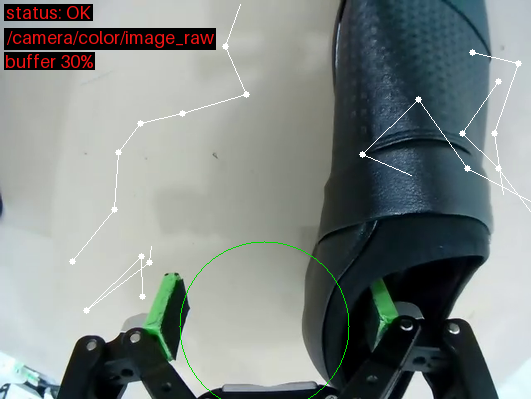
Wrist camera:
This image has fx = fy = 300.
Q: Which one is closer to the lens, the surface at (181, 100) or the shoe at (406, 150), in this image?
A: The shoe at (406, 150)
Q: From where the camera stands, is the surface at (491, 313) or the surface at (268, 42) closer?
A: The surface at (268, 42)
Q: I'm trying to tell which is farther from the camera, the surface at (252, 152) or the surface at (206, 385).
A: The surface at (206, 385)
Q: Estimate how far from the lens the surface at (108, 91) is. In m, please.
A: 0.153 m
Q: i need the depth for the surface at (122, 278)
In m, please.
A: 0.217 m
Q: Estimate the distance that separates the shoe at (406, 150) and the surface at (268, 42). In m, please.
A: 0.095 m
